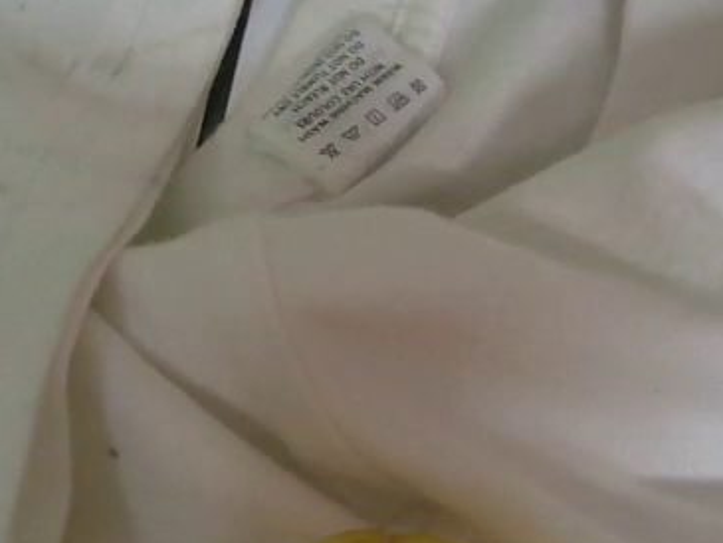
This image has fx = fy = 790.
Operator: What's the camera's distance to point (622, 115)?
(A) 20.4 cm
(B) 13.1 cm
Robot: B
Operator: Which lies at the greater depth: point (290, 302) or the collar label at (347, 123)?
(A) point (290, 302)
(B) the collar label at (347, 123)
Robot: B
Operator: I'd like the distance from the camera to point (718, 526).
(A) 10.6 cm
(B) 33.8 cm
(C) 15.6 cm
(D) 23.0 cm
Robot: A
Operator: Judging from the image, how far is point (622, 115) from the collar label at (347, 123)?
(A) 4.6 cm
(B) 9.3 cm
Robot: A
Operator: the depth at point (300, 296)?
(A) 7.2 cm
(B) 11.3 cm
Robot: B
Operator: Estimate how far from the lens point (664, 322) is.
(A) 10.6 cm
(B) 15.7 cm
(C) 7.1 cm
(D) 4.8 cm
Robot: A
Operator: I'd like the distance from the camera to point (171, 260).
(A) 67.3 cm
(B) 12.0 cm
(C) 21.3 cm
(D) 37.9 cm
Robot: B
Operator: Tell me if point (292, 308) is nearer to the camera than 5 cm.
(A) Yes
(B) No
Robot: B
